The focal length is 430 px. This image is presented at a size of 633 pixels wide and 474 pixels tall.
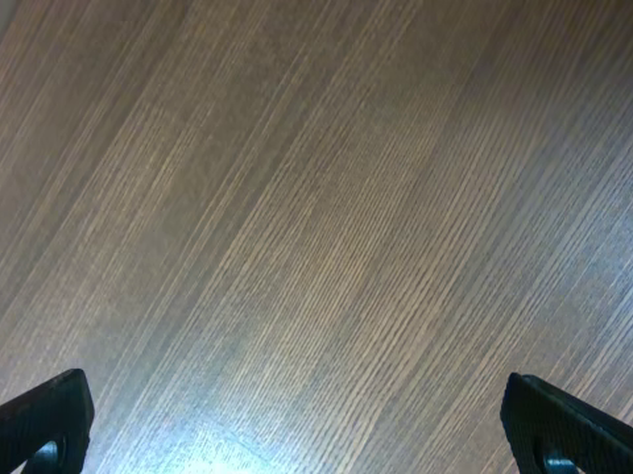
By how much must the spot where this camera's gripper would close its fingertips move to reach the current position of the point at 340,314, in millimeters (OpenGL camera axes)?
(18, -15, -181)

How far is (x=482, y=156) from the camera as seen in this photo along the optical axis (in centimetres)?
26.7

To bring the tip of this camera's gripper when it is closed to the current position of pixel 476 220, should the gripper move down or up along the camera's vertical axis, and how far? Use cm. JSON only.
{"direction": "up", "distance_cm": 4.5}

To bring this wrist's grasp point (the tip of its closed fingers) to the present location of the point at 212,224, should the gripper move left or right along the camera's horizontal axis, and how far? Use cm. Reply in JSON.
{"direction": "left", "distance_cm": 6.9}

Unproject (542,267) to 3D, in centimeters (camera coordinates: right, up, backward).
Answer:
(13.5, -1.8, -25.7)

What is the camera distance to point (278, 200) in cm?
28.8

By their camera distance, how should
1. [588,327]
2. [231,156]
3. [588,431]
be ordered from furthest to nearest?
[231,156]
[588,327]
[588,431]

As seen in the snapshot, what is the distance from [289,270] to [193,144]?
11.4 centimetres

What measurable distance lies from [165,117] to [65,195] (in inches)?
3.85

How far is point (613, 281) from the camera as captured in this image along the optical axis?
25.0 centimetres

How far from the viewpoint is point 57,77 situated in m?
0.324

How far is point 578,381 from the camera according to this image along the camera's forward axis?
0.250m

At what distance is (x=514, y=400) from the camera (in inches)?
3.64

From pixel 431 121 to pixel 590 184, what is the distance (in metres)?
0.100

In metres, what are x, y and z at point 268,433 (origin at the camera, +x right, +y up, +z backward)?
(-0.032, -0.129, -0.279)

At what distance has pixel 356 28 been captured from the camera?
11.28 inches

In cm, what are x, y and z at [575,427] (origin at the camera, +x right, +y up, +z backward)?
(4.4, -3.2, -7.3)

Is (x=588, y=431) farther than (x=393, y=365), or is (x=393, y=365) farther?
(x=393, y=365)

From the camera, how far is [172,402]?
0.956 ft

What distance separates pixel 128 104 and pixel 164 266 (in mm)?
124

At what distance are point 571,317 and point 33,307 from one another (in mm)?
368

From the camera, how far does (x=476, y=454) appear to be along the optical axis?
10.12 inches

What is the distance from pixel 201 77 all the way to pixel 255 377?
213 millimetres

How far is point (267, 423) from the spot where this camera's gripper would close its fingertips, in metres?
0.207

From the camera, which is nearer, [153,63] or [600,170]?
[600,170]

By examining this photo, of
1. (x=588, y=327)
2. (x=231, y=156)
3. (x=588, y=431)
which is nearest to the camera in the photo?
(x=588, y=431)

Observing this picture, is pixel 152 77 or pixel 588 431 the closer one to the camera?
pixel 588 431
